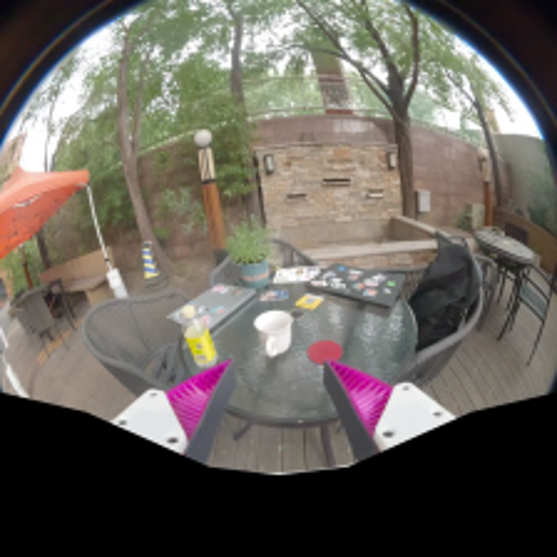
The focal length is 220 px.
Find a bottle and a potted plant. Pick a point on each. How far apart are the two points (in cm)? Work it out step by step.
Bottle: pixel (197, 336), depth ≈ 51.8 cm
Potted plant: pixel (247, 247), depth ≈ 95.1 cm
Difference in the image plane ≈ 29.4 cm
Depth difference = 95.1 - 51.8 = 43.3 cm
Distance = √(difference in the image plane² + depth difference²) = √(29.4² + 43.3²) = 52.3 cm
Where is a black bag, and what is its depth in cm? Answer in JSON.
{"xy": [448, 289], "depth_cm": 70.1}
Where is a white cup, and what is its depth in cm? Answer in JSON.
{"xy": [277, 339], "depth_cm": 56.7}
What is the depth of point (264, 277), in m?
0.964
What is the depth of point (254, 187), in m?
3.315
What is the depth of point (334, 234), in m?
3.782
